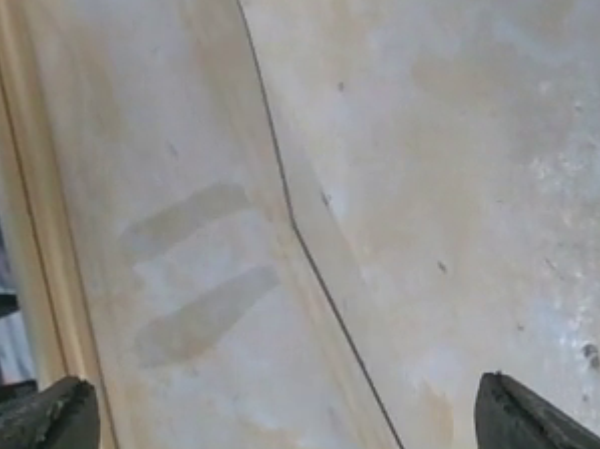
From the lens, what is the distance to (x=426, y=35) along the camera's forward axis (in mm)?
209

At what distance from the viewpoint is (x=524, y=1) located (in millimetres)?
187

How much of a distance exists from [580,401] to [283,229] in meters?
0.10

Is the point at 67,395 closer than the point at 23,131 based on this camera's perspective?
Yes

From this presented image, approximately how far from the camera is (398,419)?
0.821 ft

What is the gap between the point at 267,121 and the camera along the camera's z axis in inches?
10.13

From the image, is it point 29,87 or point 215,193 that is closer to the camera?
point 215,193

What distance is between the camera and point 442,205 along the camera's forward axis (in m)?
0.22

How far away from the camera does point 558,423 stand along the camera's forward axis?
11.5cm

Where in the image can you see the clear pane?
(271, 367)

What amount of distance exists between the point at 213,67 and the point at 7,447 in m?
0.18

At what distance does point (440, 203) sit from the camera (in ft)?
0.72

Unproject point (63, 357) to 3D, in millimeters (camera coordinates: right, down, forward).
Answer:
(-103, 59, 377)

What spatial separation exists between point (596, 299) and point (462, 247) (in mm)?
37

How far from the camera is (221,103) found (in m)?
0.27

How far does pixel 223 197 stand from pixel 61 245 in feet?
0.37

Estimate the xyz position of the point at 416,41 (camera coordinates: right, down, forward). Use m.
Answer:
(0.028, -0.044, 0.211)

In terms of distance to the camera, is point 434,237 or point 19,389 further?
point 19,389
